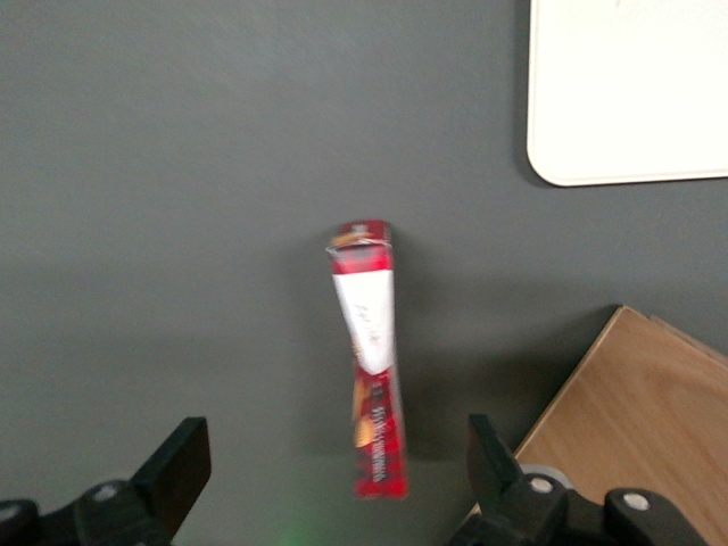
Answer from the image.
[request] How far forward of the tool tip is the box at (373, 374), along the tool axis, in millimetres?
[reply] about 142 mm
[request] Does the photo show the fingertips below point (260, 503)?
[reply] no
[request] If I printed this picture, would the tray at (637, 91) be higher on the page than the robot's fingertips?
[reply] yes
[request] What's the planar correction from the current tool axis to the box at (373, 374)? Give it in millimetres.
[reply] right: 18 mm, then down: 39 mm
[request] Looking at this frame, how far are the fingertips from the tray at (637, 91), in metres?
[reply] about 0.354 m
